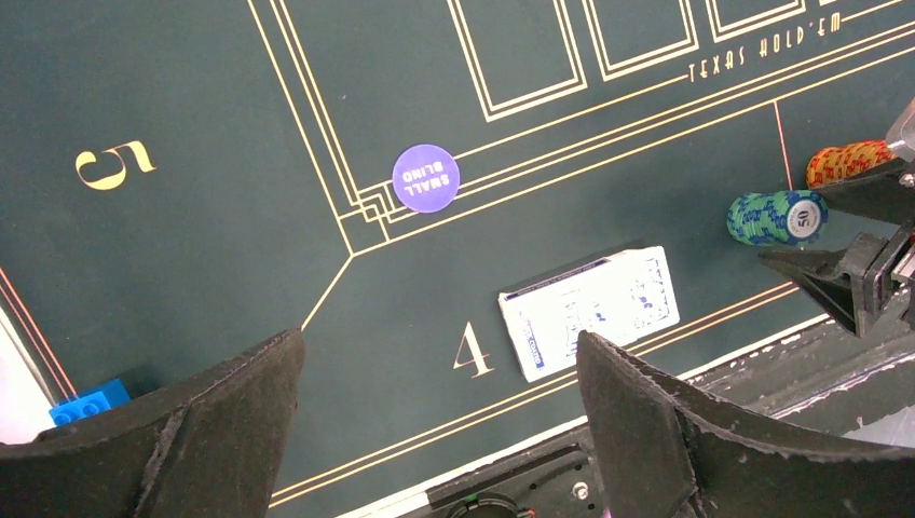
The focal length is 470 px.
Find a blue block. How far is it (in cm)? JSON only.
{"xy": [86, 401], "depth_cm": 28.1}
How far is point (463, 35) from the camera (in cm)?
31.6
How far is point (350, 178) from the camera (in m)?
0.321
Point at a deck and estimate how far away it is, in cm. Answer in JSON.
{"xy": [588, 313], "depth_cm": 34.6}
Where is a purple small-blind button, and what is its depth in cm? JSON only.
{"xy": [426, 178], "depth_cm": 32.6}
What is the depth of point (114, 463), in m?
0.065
